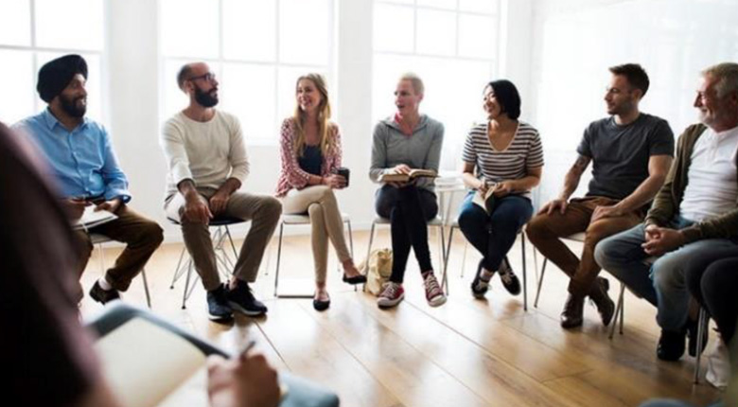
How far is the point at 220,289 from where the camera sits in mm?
2992

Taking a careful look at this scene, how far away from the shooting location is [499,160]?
3.27 m

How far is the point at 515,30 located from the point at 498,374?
170 inches

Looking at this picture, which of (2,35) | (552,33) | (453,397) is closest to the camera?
(453,397)

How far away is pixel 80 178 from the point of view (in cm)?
285

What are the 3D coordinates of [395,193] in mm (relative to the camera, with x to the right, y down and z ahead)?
(144, -53, 3242)

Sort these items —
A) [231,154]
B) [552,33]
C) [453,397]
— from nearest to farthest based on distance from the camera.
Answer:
1. [453,397]
2. [231,154]
3. [552,33]

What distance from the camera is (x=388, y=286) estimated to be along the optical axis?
3209mm

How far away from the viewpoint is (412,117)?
3.48 m

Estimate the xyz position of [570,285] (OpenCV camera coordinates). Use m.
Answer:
(0.96, 0.39, 2.89)

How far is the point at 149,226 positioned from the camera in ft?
9.14

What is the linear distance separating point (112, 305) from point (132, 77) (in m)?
3.62

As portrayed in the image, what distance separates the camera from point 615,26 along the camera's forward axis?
4922 millimetres

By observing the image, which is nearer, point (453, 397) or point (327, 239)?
point (453, 397)

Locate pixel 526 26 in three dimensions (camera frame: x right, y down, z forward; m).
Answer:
(1.53, -1.71, 5.89)

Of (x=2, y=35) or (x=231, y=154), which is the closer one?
(x=231, y=154)

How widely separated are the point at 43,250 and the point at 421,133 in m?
3.11

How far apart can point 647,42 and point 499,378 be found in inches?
136

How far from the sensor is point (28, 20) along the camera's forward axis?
4227mm

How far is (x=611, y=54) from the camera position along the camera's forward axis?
4.97 meters

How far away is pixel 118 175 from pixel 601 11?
4.05 meters

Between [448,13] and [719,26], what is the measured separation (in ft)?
7.75

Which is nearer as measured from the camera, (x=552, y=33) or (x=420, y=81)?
(x=420, y=81)
